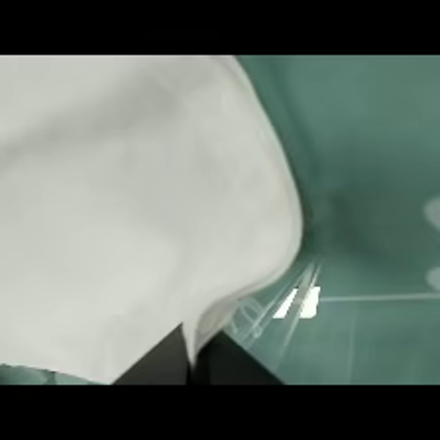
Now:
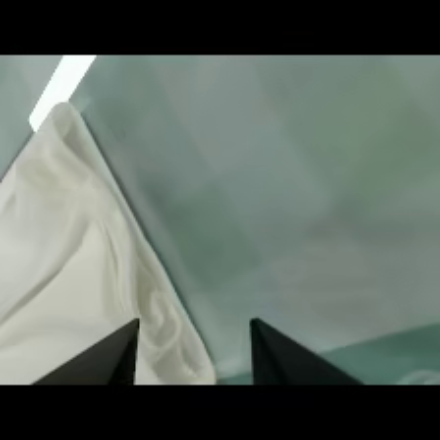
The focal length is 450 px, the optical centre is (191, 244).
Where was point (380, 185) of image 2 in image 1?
out of view
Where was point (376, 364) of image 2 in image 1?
out of view
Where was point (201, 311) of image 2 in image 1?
out of view
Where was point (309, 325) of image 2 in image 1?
out of view
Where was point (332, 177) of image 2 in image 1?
out of view
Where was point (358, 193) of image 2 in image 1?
out of view
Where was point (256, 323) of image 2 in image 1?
on the gripper
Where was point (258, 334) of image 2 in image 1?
on the gripper
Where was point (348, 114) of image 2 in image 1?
out of view
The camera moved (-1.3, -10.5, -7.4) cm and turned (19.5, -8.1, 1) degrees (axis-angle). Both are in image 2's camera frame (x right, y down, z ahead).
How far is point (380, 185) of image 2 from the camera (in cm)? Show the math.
In image 1: out of view, so can't triangulate
Estimated depth ~ 15.1 cm
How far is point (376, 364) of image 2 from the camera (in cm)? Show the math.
In image 1: out of view, so can't triangulate
Estimated depth ~ 17.2 cm
